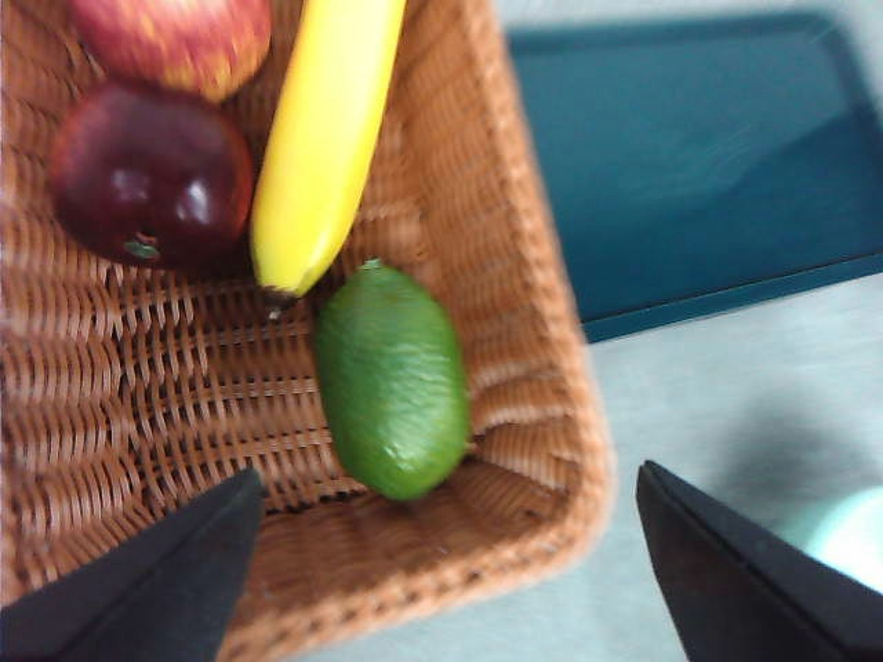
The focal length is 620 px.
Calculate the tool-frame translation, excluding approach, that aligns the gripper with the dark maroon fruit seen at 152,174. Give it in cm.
9.5 left; 4.8 up
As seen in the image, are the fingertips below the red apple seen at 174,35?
yes
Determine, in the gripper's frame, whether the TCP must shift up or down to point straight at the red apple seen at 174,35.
up
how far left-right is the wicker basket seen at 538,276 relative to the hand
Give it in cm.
3.0 right
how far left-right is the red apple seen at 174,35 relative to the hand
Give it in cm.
9.2 left
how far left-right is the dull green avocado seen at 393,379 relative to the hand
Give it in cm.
2.0 left
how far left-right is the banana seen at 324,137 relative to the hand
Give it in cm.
4.7 left
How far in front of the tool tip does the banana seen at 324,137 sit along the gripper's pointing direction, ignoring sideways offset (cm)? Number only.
13.2
